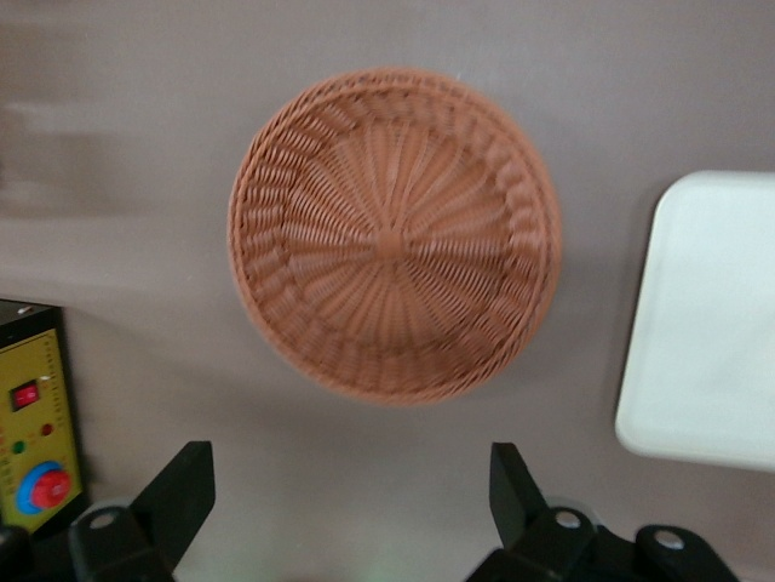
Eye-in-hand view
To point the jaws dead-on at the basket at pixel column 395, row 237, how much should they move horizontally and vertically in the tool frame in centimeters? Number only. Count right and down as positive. [+1.8, -6.1]
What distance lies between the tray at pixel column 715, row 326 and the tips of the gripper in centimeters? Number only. 40.4
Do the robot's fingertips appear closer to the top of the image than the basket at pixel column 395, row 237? no
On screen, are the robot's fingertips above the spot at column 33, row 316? no
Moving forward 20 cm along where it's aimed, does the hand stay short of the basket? yes
